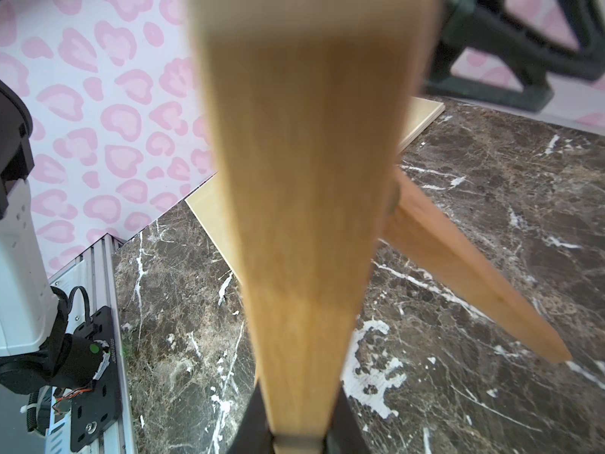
Prompt: Determine whether point (101, 41) is positioned farther from the camera than point (39, 316).
Response: yes

Prompt: What is the depth value of point (397, 359) (m)?
Response: approx. 0.278 meters

Prompt: how much behind point (559, 325) is point (204, 171)
Answer in m.
Response: approx. 0.421 meters

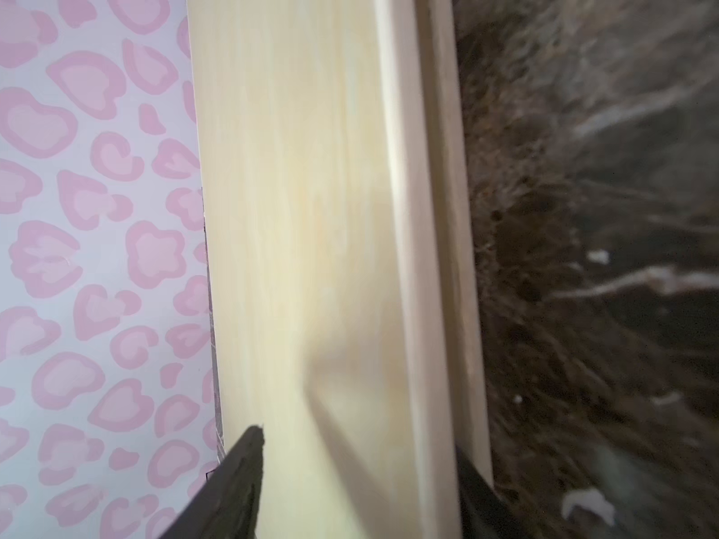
Prompt: Determine whether point (81, 241) is positioned farther from the camera than point (174, 413).
Response: no

Prompt: What is the depth value of point (539, 117) (m)?
Response: approx. 0.078 meters

Prompt: how much behind point (38, 233) is point (117, 413)
Answer in m.
Response: approx. 0.069 meters

